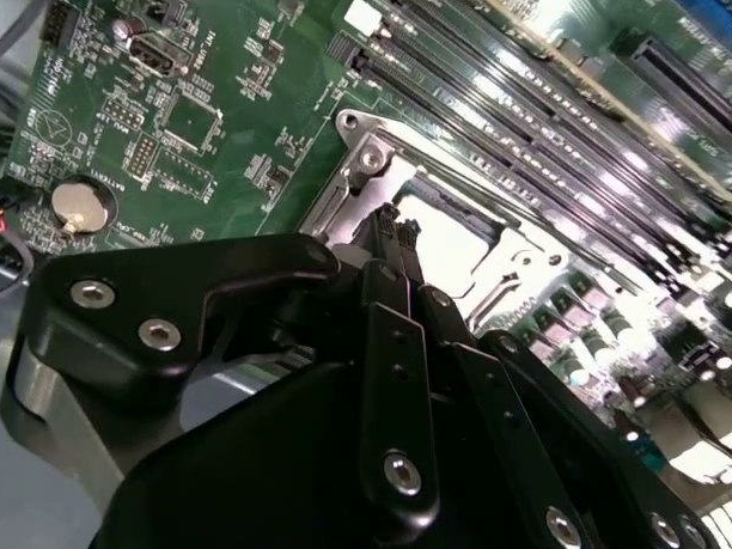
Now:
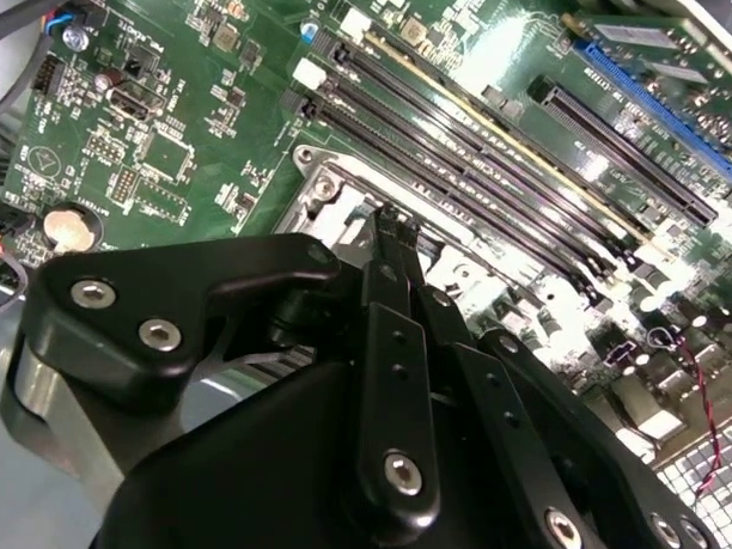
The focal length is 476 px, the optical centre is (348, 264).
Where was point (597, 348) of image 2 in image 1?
[670, 350]
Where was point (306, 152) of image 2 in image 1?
[351, 118]
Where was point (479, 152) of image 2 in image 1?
[550, 118]
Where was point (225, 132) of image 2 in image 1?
[259, 93]
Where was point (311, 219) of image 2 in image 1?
[354, 195]
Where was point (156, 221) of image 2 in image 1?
[177, 198]
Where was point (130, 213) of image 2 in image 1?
[149, 188]
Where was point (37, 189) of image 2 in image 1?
[46, 160]
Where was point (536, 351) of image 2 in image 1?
[599, 351]
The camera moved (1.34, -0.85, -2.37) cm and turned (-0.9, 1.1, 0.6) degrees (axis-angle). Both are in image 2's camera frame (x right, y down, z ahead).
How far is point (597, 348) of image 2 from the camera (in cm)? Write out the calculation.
In image 1: (670, 350)
Lens distortion: small
Without the rotation = (670, 350) rotated by (0.9, -1.1, -0.6) degrees = (657, 338)
Disparity in x = 657 - 597 = 60 px
Pixels from centre = 657 - 348 = 309 px
Depth = (focal length * move right - pixels from centre * move ahead) / disparity = (476 * 1.34 - 309 * (-2.37)) / 60 = (637.84 - (-732.33)) / 60 = 1370.17 / 60 = 22.8 cm
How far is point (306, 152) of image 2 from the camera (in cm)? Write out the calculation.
In image 1: (351, 118)
Lens distortion: small
Without the rotation = (351, 118) rotated by (0.9, -1.1, -0.6) degrees = (340, 110)
Disparity in y = 110 - 152 = -42 px
Pixels from centre = 110 - 264 = -154 px
Depth = (focal length * move down - pixels from centre * move ahead) / disparity = (476 * (-0.85) - (-154) * (-2.37)) / (-42) = (-404.6 - 364.98) / (-42) = -769.58 / (-42) = 18.3 cm
